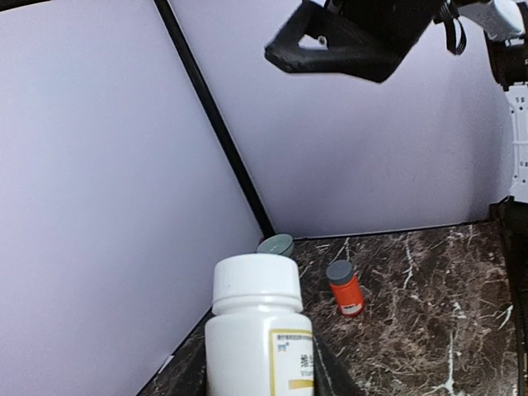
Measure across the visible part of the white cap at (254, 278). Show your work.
Physical span: about 2.6 cm
Opposite edges: (214, 278), (298, 278)
Apparent span = 298 - 214 = 84 px
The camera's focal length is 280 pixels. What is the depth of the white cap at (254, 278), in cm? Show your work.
Depth = focal length * physical span / apparent span = 280 * 2.6 / 84 = 8.7 cm
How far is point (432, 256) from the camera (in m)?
0.541
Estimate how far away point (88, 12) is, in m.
0.557
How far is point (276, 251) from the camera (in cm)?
81.0
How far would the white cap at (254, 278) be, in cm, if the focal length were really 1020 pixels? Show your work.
Depth = focal length * physical span / apparent span = 1020 * 2.6 / 84 = 31.6 cm
